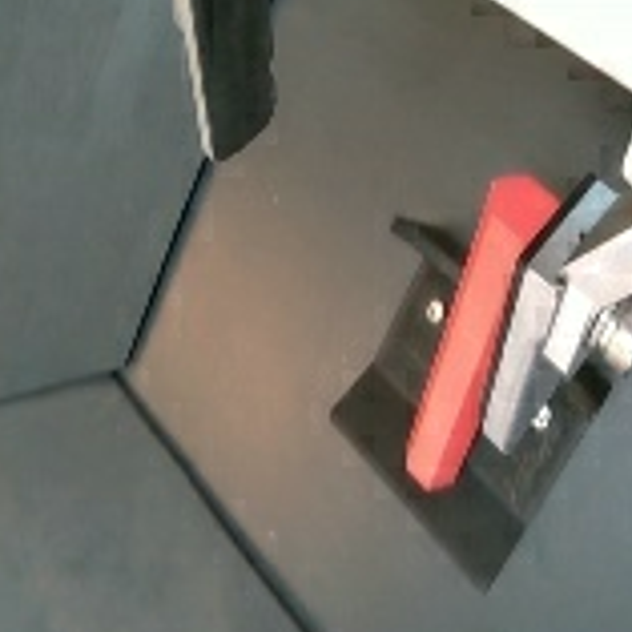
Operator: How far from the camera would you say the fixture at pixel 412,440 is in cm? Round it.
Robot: roughly 35 cm
